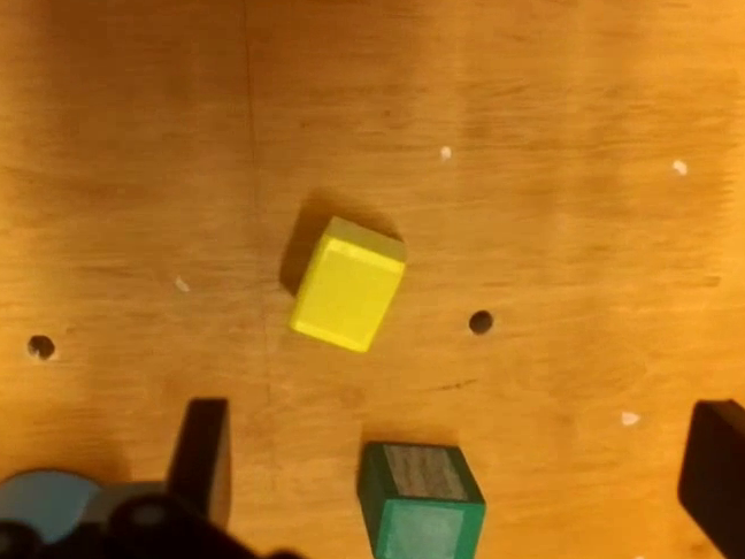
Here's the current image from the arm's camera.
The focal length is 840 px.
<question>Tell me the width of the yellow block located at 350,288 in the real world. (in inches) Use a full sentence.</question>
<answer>The span of the yellow block located at 350,288 from edge to edge is 1.1 inches.</answer>
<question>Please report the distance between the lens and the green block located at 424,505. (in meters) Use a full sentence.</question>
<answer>Seen from the camera, the green block located at 424,505 lies at a depth of 0.280 meters.</answer>
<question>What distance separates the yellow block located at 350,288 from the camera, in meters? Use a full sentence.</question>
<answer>The yellow block located at 350,288 lies at roughly 0.263 meters from the camera.</answer>
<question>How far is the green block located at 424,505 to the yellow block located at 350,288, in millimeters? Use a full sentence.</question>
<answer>Taking depth into account, the green block located at 424,505 and the yellow block located at 350,288 are 77 millimeters apart.</answer>
